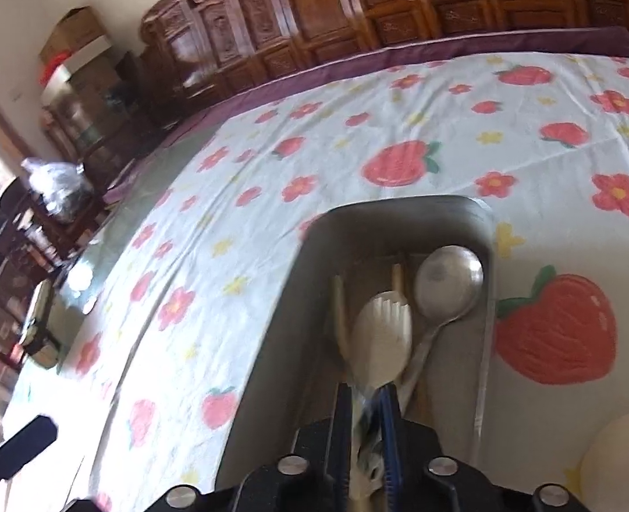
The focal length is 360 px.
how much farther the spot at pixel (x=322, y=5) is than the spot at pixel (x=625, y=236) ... 89 centimeters
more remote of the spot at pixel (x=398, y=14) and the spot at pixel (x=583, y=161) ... The spot at pixel (x=398, y=14)
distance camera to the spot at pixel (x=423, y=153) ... 34 centimeters
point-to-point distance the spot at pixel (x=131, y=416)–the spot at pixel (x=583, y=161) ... 48 centimeters
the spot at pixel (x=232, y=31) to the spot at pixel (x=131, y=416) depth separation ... 99 centimeters
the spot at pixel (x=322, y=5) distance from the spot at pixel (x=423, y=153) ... 109 centimeters
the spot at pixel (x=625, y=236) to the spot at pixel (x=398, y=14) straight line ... 113 centimeters
